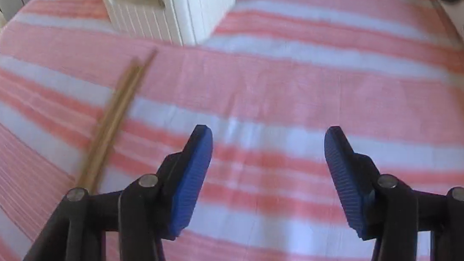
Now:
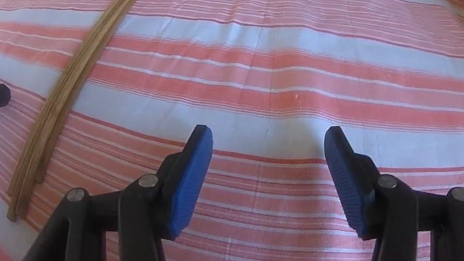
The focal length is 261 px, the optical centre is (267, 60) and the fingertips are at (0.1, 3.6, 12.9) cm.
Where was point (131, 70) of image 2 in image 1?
[143, 159]
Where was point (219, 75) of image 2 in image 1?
[217, 173]
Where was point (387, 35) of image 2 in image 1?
[373, 128]
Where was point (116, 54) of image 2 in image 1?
[130, 140]
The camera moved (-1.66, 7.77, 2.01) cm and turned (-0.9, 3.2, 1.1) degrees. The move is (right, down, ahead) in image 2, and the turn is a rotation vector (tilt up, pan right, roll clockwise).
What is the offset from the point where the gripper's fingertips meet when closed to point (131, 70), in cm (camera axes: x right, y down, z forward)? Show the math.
Match in image 1: (143, 159)
Lens distortion: too large to triangulate
Depth: about 16.5 cm
Right of the camera: about -9.5 cm
Down from the camera: about 0.6 cm
From the fingertips = (right, down, depth) - fingertips = (-9.5, 0.6, 16.5) - (0.1, 3.6, 12.9) = (-9.6, -3.0, 3.6) cm
Between the fingers? no
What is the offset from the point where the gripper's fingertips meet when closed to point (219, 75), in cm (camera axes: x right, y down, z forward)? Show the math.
Match in image 1: (217, 173)
Lens distortion: too large to triangulate
Depth: about 16.7 cm
Right of the camera = (x - centre x) * depth / focal length = (219 - 267) * 16.7 / 261 = -3.1 cm
Down from the camera = (y - centre y) * depth / focal length = (75 - 60) * 16.7 / 261 = 1.0 cm
From the fingertips = (right, down, depth) - fingertips = (-3.1, 1.0, 16.7) - (0.1, 3.6, 12.9) = (-3.2, -2.6, 3.8) cm
Between the fingers? no
